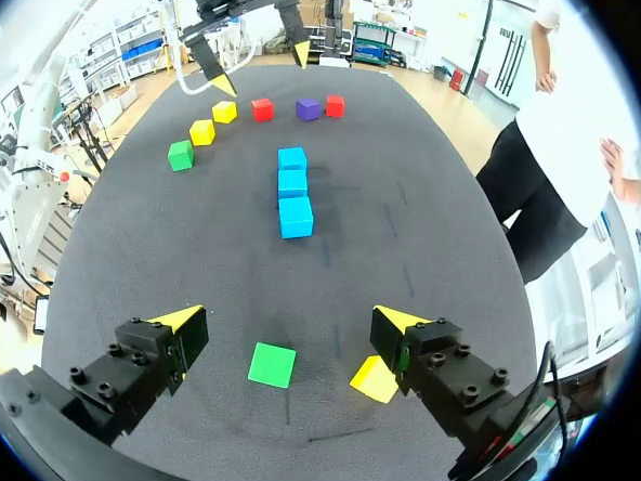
| pixel (351, 342) to the green cube located at (272, 363) straight line | 7.4 cm |
| the green cube located at (272, 363) depth (from camera) | 14.4 cm |
| more distant: pixel (344, 339) or pixel (356, 163) | pixel (356, 163) |
| pixel (408, 368) depth estimate | 6.9 cm |
| depth margin pixel (466, 248) over pixel (351, 342) | 6.5 cm |
| true distance pixel (463, 86) to pixel (466, 248) | 440.0 cm |
